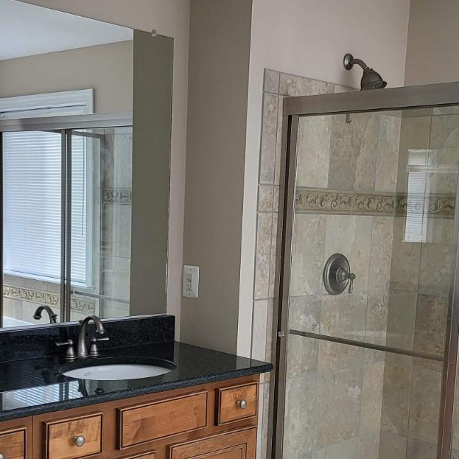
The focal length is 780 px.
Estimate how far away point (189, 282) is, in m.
3.09
